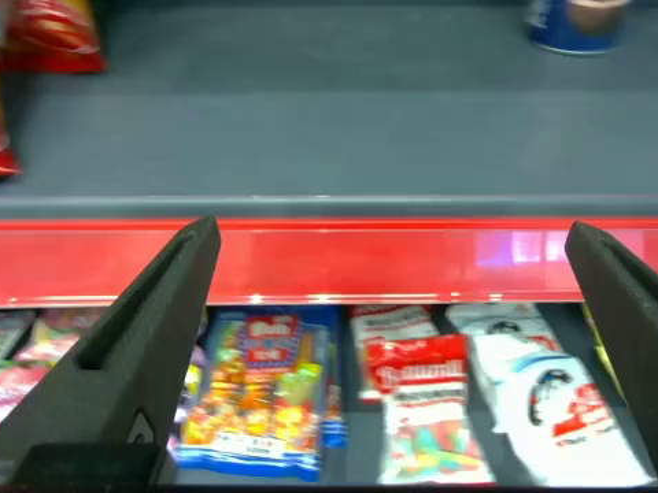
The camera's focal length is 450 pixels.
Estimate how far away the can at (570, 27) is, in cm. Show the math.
Real span ≈ 6.0 cm
Endpoints: (528, 27), (618, 27)
Span in the image = 618 - 528 = 90 px
Depth = focal length * real span / span in the image = 450 * 6.0 / 90 = 30.0 cm
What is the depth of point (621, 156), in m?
0.225
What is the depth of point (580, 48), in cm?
31.5
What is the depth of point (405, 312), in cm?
59.3
